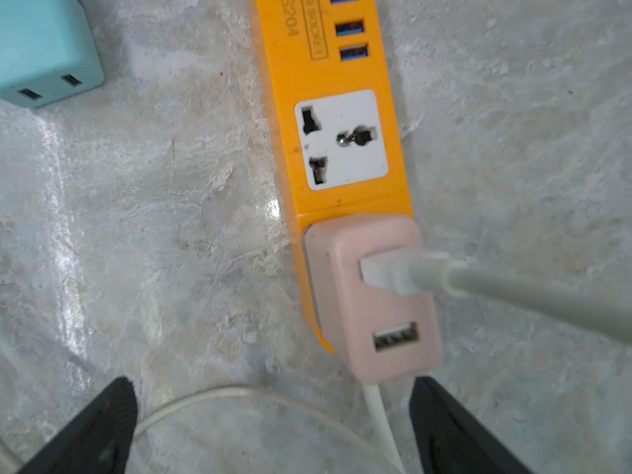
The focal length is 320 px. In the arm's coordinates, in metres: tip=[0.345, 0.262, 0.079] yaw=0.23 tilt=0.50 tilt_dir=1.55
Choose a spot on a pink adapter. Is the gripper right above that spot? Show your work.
Pink adapter: at (377, 306)
Going straight down, the gripper lands at: (262, 323)
Error right in the image ~ 0.023 m
Error up in the image ~ 0.028 m
Image right, in the arm's axes = (cos(yaw), sin(yaw)) = (cos(0.23), sin(0.23)) = (0.974, 0.228)
Image up, in the arm's axes = (-sin(yaw), cos(yaw)) = (-0.228, 0.974)
Move = error right * image right + error up * image up = 0.023 * (0.974, 0.228) + 0.028 * (-0.228, 0.974) = (0.016, 0.033) m
Target = tip + move = (0.345, 0.262) + (0.016, 0.033) = (0.361, 0.295) m
Distance to move = sqrt(0.016**2 + 0.033**2) = 0.037 m
Lined up (within 0.02 m)? 0.037 >= 0.02, so no
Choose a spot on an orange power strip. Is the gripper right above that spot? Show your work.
Orange power strip: at (328, 73)
Going straight down, the gripper lands at: (262, 323)
Error right in the image ~ 0.022 m
Error up in the image ~ 0.104 m
Image right, in the arm's axes = (cos(yaw), sin(yaw)) = (cos(0.23), sin(0.23)) = (0.974, 0.228)
Image up, in the arm's axes = (-sin(yaw), cos(yaw)) = (-0.228, 0.974)
Move = error right * image right + error up * image up = 0.022 * (0.974, 0.228) + 0.104 * (-0.228, 0.974) = (-0.002, 0.106) m
Target = tip + move = (0.345, 0.262) + (-0.002, 0.106) = (0.343, 0.368) m
Distance to move = sqrt((-0.002)**2 + 0.106**2) = 0.106 m
Lined up (within 0.02 m)? 0.106 >= 0.02, so no
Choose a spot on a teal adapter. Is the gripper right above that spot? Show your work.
Teal adapter: at (21, 38)
Going straight down, the gripper lands at: (262, 323)
Error right in the image ~ -0.096 m
Error up in the image ~ 0.113 m
Image right, in the arm's axes = (cos(yaw), sin(yaw)) = (cos(0.23), sin(0.23)) = (0.974, 0.228)
Image up, in the arm's axes = (-sin(yaw), cos(yaw)) = (-0.228, 0.974)
Move = error right * image right + error up * image up = -0.096 * (0.974, 0.228) + 0.113 * (-0.228, 0.974) = (-0.119, 0.088) m
Target = tip + move = (0.345, 0.262) + (-0.119, 0.088) = (0.226, 0.350) m
Distance to move = sqrt((-0.119)**2 + 0.088**2) = 0.148 m
Lined up (within 0.02 m)? 0.148 >= 0.02, so no
